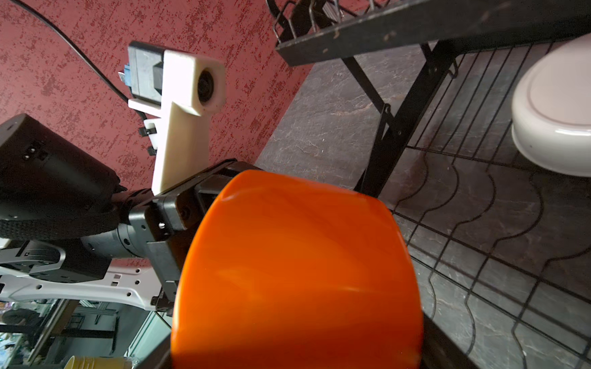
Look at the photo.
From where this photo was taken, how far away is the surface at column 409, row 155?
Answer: In camera coordinates, the surface at column 409, row 155 has a depth of 0.312 m.
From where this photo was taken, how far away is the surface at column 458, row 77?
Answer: In camera coordinates, the surface at column 458, row 77 has a depth of 0.307 m.
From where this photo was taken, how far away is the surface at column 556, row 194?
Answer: In camera coordinates, the surface at column 556, row 194 has a depth of 0.196 m.
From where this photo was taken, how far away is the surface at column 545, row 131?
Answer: In camera coordinates, the surface at column 545, row 131 has a depth of 0.180 m.
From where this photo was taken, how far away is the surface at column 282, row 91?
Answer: In camera coordinates, the surface at column 282, row 91 has a depth of 0.738 m.
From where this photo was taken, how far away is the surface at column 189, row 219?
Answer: In camera coordinates, the surface at column 189, row 219 has a depth of 0.143 m.
